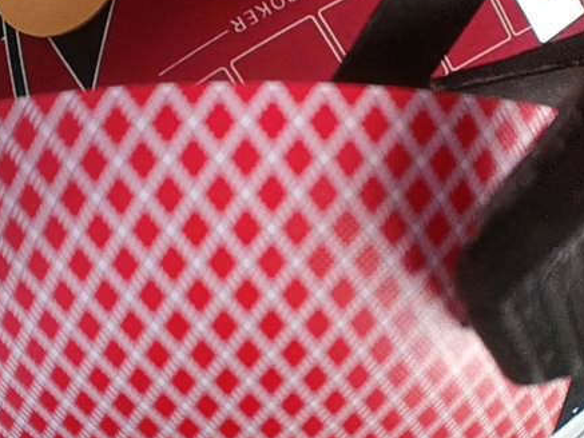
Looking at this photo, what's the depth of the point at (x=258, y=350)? Roughly 3.8 cm
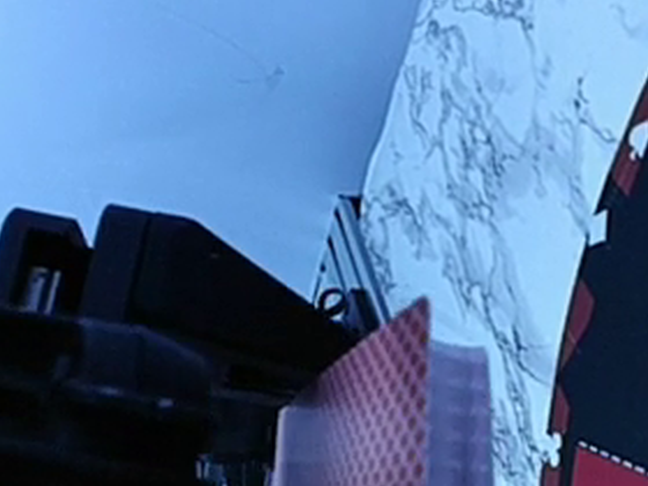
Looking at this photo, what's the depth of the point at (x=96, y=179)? Roughly 68.2 cm
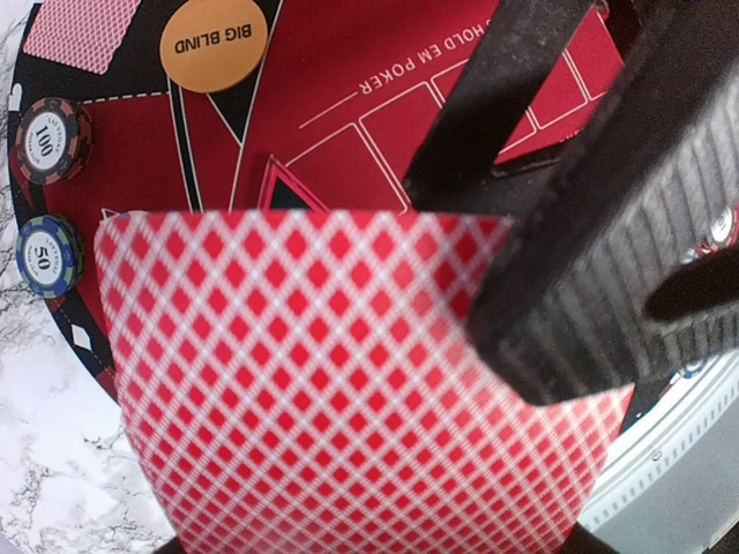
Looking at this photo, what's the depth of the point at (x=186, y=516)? Roughly 4.4 cm
